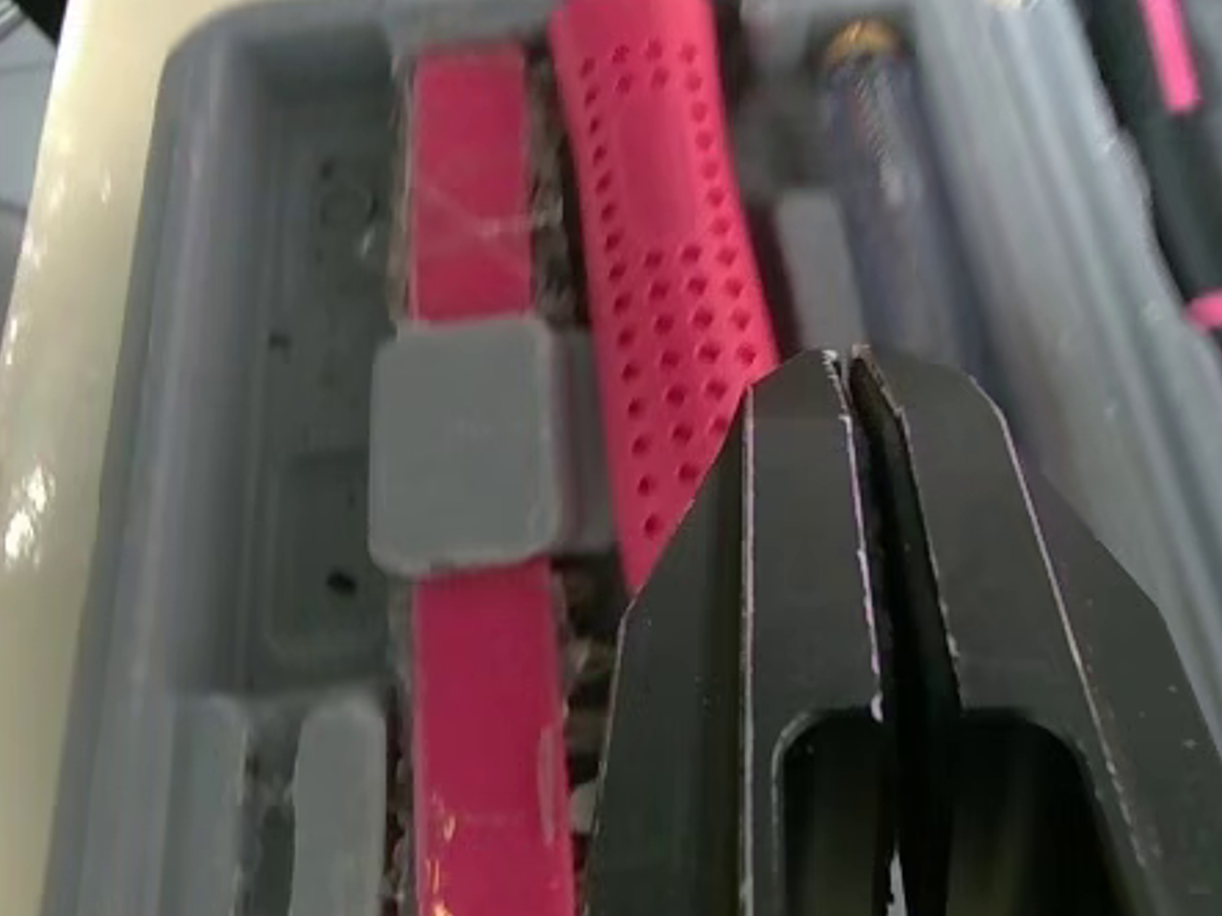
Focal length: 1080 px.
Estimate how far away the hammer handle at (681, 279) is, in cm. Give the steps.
Physical span ≈ 2.3 cm
Opposite edges: (589, 292), (756, 269)
Span in the image = √((756 − 589)² + (292 − 269)²) = 169 px
Distance from the camera = focal length × physical span / span in the image = 1080 × 2.3 / 169 = 14.7 cm
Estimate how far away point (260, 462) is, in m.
0.146
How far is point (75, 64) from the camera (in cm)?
19.3
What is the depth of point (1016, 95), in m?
0.151
